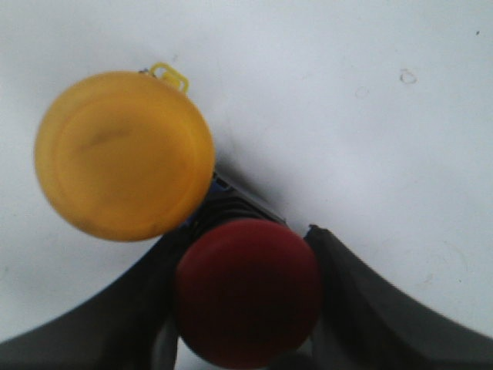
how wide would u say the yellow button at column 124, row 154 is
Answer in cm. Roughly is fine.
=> Roughly 4 cm.
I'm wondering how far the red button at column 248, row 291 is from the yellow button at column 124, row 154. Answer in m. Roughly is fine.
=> Roughly 0.04 m.
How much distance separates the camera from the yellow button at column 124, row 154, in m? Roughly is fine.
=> Roughly 0.08 m.
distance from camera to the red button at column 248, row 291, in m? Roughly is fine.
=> Roughly 0.09 m.
